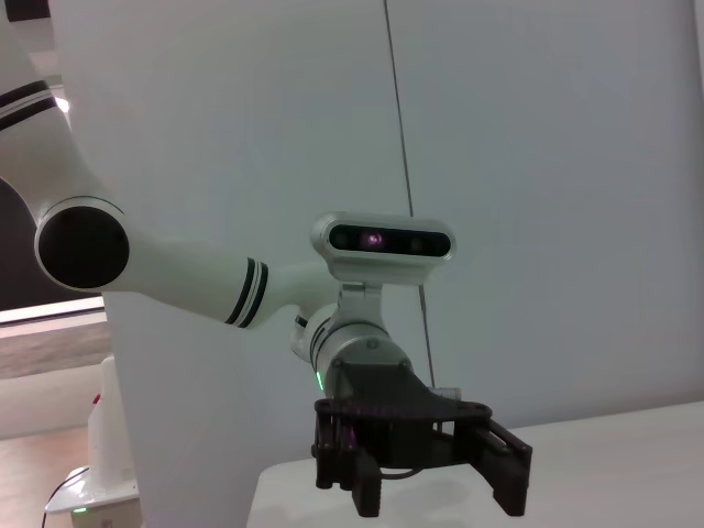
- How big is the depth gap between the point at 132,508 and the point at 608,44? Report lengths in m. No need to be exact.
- 1.02 meters
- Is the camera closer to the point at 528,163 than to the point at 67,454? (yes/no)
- yes
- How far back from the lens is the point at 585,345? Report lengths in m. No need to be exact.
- 0.83 meters
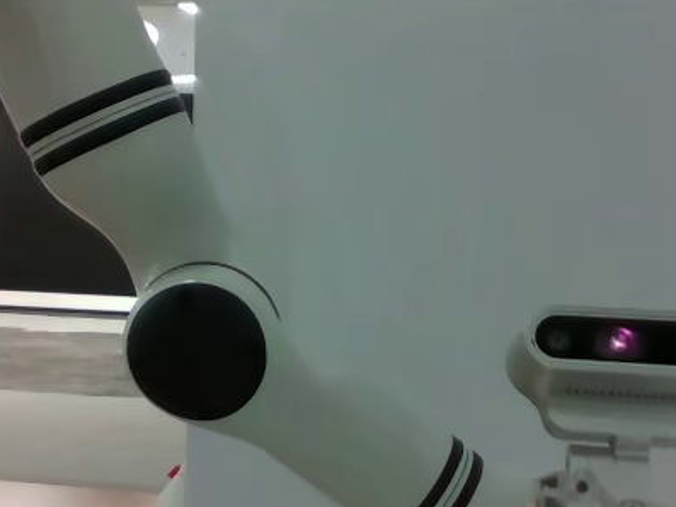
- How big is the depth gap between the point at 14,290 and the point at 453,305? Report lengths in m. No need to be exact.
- 3.45 meters
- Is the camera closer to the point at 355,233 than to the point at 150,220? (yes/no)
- no
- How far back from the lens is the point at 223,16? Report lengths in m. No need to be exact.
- 0.75 meters
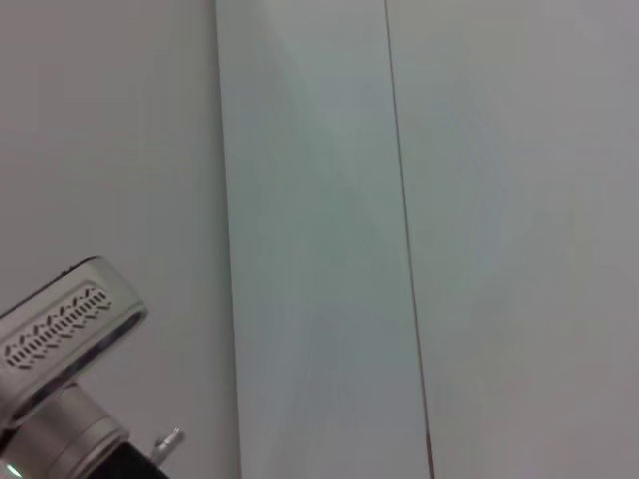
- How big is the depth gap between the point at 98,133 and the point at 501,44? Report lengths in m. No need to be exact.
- 0.30 meters
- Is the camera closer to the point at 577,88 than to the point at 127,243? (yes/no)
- yes
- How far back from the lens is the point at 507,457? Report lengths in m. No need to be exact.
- 0.56 meters
